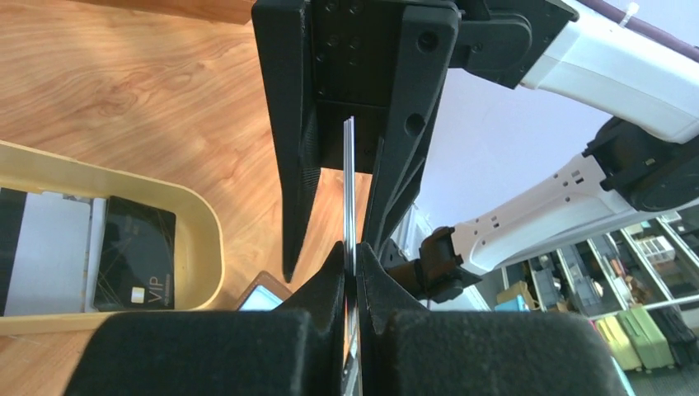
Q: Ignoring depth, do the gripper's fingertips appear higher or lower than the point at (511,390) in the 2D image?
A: higher
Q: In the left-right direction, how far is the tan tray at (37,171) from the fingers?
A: 20.7 cm to the left
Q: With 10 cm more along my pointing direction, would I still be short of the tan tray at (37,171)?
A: no
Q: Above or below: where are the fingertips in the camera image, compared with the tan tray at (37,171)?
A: below
